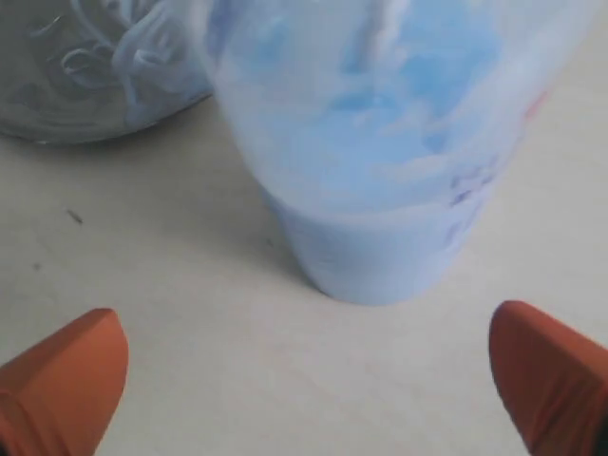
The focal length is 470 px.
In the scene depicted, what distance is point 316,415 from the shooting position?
0.21m

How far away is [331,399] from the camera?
0.705 feet

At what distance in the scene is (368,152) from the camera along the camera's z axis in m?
0.10

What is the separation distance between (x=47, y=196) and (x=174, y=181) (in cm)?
7.8

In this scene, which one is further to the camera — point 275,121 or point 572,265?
point 572,265

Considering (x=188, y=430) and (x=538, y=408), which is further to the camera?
(x=188, y=430)

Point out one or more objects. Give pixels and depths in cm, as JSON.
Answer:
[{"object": "bottle", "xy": [380, 171], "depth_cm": 10.0}]

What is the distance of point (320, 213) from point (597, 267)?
165 millimetres

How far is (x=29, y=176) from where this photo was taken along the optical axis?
0.946ft

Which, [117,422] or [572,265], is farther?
[572,265]

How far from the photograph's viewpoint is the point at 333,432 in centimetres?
21.0

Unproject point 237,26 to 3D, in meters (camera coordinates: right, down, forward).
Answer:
(-0.012, -0.034, 0.086)

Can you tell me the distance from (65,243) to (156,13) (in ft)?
0.55

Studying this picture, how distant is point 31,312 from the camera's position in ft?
0.83

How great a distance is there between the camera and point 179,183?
0.890 feet

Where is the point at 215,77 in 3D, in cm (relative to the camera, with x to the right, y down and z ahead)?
(-1.9, -2.8, 10.1)

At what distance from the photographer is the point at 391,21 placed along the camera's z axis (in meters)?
0.08

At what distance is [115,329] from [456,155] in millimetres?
81
